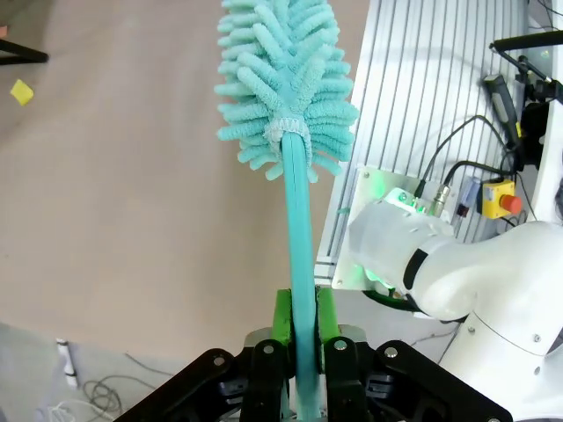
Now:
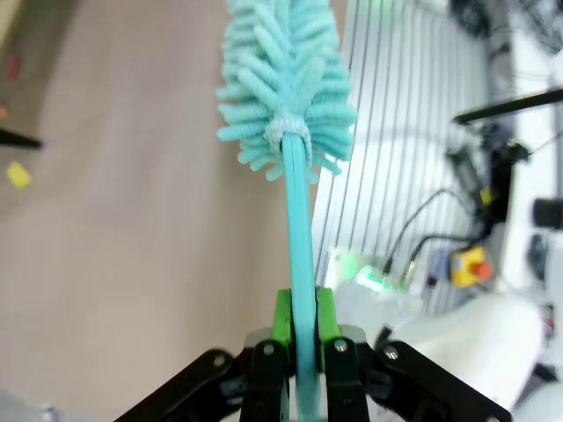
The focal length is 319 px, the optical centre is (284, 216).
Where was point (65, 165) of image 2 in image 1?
[73, 75]
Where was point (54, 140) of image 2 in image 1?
[60, 50]
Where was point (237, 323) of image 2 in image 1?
[260, 239]
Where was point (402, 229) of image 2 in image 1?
[435, 153]
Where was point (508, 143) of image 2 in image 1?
[545, 79]
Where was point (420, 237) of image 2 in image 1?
[453, 163]
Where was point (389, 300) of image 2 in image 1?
[420, 223]
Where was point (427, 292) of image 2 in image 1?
[457, 220]
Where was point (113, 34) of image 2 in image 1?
out of view
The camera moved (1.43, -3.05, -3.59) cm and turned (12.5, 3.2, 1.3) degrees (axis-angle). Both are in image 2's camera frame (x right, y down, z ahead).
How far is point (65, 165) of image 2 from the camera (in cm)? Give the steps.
Match in image 1: (73, 75)
Lens distortion: too large to triangulate
Depth ≈ 35.1 cm
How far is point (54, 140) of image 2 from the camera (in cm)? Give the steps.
Match in image 1: (60, 50)
Lens distortion: too large to triangulate
Depth ≈ 34.4 cm
